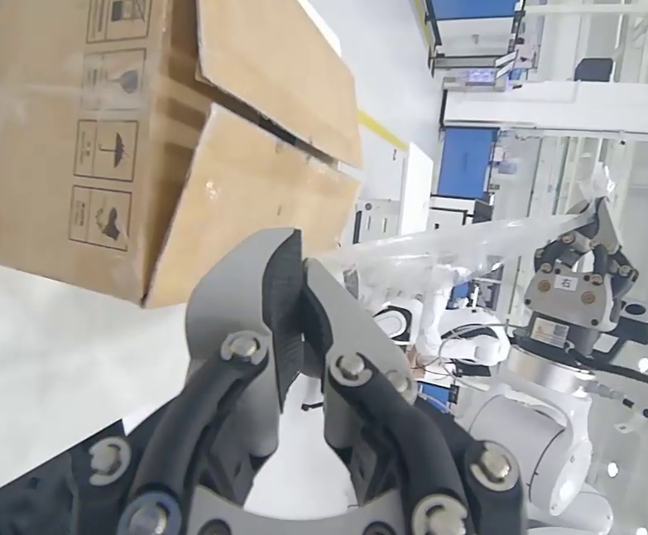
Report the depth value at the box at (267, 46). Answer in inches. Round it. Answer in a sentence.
The box at (267, 46) is at a depth of 10 inches.
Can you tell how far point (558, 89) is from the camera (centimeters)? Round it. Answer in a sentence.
Point (558, 89) has a depth from the camera of 546 centimeters.
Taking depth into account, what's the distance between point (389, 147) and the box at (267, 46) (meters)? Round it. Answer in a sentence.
The distance from point (389, 147) to the box at (267, 46) is 4.14 meters.
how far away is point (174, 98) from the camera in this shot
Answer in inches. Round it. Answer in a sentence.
From the viewpoint of this photo, point (174, 98) is 8 inches away.
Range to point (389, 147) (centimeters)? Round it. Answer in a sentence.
Point (389, 147) appears at a camera distance of 418 centimeters.
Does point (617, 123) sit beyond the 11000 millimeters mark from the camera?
no
